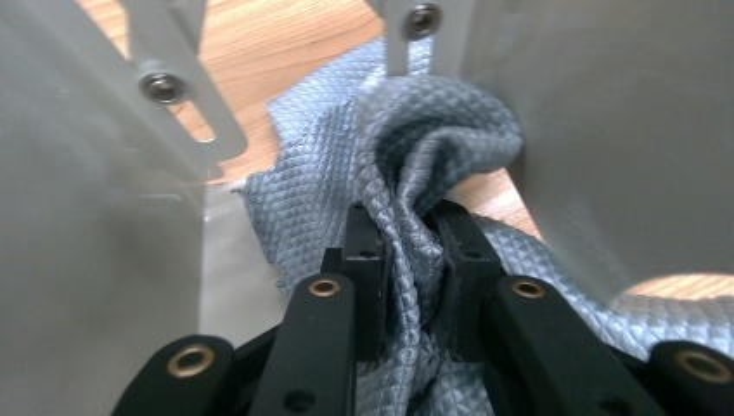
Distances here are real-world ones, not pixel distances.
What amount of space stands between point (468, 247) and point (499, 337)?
2.0cm

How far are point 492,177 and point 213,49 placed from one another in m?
0.125

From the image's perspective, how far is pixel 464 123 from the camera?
0.301 ft

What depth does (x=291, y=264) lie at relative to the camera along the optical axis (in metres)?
0.098

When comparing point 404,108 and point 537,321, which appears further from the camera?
point 404,108

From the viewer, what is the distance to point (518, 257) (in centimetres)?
9.1

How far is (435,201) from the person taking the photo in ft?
0.316

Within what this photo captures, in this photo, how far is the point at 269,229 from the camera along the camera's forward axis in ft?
0.330

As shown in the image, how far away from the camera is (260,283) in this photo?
0.115m

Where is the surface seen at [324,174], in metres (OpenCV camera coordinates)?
(-0.012, -0.010, 0.104)

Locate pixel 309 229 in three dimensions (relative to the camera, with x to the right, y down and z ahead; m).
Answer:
(-0.015, 0.005, 0.099)

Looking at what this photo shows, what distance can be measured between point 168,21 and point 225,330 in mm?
83

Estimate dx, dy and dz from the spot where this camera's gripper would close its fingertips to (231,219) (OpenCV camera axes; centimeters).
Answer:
(-5.6, -0.4, 1.3)

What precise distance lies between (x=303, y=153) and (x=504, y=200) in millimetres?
66

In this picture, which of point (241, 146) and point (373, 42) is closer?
point (241, 146)

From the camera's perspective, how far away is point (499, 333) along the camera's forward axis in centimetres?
6.7

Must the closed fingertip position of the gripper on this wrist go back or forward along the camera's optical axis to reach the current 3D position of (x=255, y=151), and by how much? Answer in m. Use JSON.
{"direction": "forward", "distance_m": 0.021}

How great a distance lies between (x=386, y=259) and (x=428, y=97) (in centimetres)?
3.9

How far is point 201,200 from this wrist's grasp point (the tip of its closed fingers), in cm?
6.9

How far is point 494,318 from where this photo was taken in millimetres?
69

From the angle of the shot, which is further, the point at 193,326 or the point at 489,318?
the point at 193,326

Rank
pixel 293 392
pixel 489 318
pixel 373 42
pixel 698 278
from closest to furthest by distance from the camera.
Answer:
pixel 293 392
pixel 489 318
pixel 698 278
pixel 373 42

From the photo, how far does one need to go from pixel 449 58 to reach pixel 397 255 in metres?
0.049

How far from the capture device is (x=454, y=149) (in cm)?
9.0

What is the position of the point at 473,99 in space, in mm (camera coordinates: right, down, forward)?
(25, -26, 89)

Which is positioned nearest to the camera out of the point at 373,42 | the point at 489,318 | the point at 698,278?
the point at 489,318

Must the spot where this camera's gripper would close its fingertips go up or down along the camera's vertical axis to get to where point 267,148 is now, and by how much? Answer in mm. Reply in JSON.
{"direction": "up", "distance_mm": 29}
